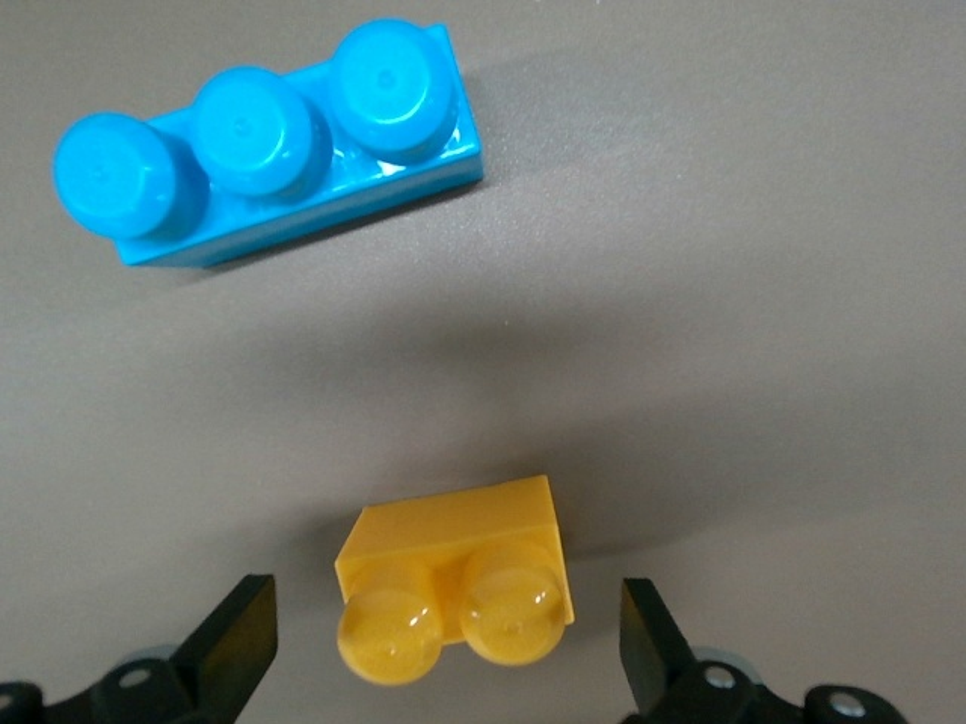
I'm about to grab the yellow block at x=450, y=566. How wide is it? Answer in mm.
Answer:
57
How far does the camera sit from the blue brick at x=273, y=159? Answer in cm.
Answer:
12.3
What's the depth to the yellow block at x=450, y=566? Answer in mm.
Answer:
159
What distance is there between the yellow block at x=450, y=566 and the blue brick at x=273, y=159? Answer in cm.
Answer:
11.0
